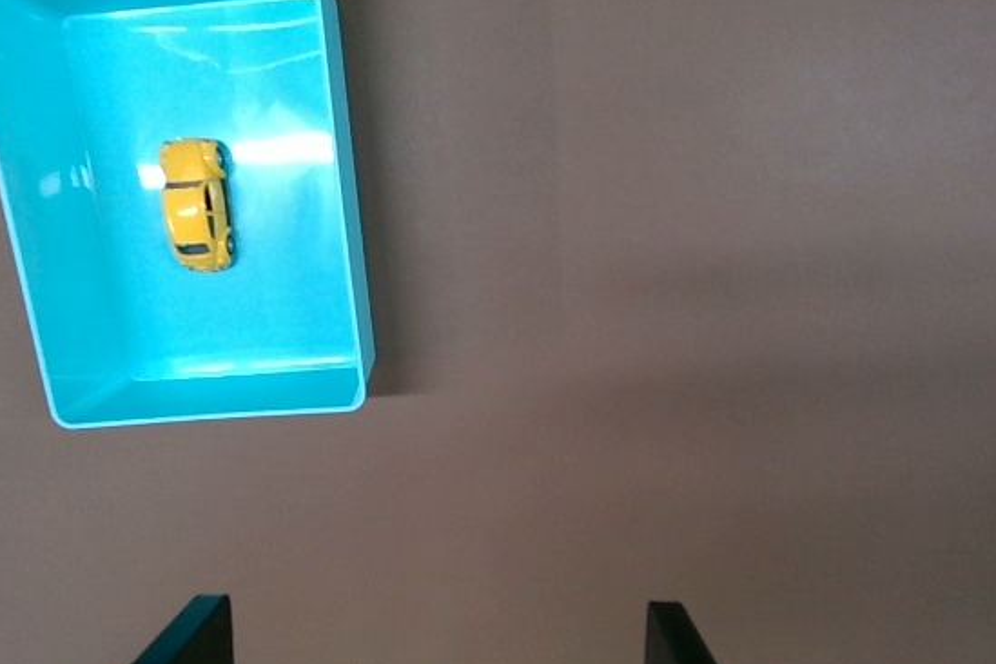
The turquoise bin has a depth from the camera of 56 cm.
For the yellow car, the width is 5 cm.
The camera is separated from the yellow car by 55 cm.
